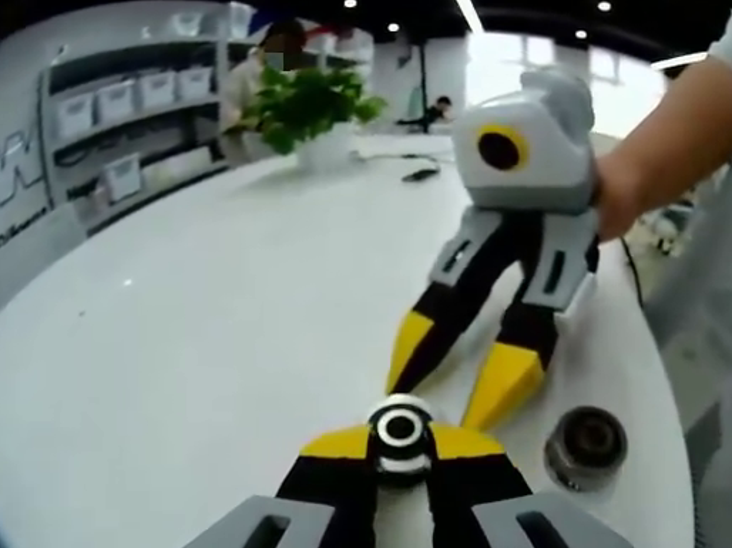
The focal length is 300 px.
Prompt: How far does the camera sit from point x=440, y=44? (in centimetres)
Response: From the viewpoint of this photo, point x=440, y=44 is 386.8 centimetres away.

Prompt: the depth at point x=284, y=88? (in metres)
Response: Point x=284, y=88 appears at a camera distance of 0.631 metres.

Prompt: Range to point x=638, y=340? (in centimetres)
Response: The camera is separated from point x=638, y=340 by 15.6 centimetres.

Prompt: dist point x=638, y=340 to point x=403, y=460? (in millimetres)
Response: Measured point to point, point x=638, y=340 and point x=403, y=460 are 200 millimetres apart.

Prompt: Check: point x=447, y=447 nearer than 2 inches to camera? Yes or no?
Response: no

